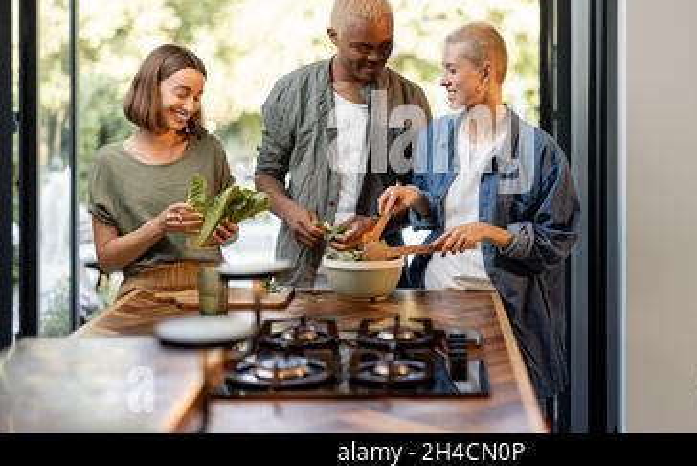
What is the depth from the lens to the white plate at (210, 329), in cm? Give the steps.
Opposite edges: (153, 334), (253, 330)
True span across the view ~ 12.8 cm
Span in the image = sqrt((253 - 153)**2 + (334 - 330)**2) = 100 px
Focal length ~ 1110 px
Distance from the camera = focal length * true span / span in the image = 1110 * 12.8 / 100 = 142.1 cm
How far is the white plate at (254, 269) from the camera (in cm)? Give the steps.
Opposite edges: (218, 270), (291, 267)
True span across the view ~ 13.1 cm
Span in the image = sqrt((291 - 218)**2 + (270 - 267)**2) = 73 px
Distance from the camera = focal length * true span / span in the image = 1110 * 13.1 / 73 = 199.2 cm
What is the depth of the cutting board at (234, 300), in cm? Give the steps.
Opposite edges: (154, 297), (294, 296)
True span across the view ~ 32.4 cm
Span in the image = sqrt((294 - 154)**2 + (297 - 296)**2) = 140 px
Distance from the camera = focal length * true span / span in the image = 1110 * 32.4 / 140 = 256.9 cm
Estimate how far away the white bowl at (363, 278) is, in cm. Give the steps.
Opposite edges: (322, 270), (403, 270)
True span across the view ~ 18.5 cm
Span in the image = 403 - 322 = 81 px
Distance from the camera = focal length * true span / span in the image = 1110 * 18.5 / 81 = 253.5 cm
